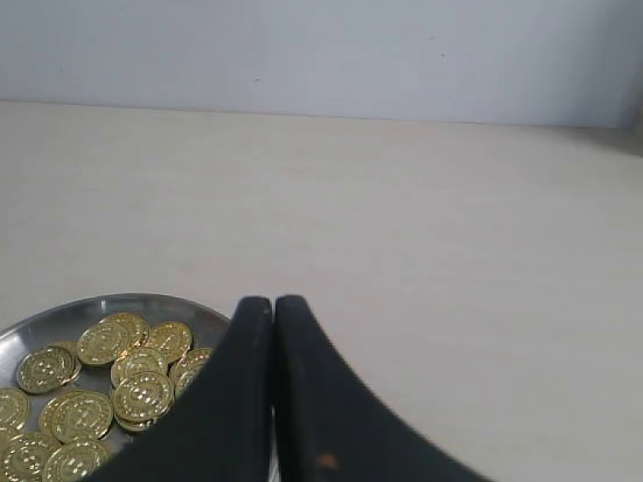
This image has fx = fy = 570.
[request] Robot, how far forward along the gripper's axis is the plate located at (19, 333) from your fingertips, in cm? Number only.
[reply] 22.0
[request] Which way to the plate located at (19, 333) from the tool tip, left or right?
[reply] left
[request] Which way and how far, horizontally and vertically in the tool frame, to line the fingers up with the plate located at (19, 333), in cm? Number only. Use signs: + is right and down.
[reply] -15.9, 15.5
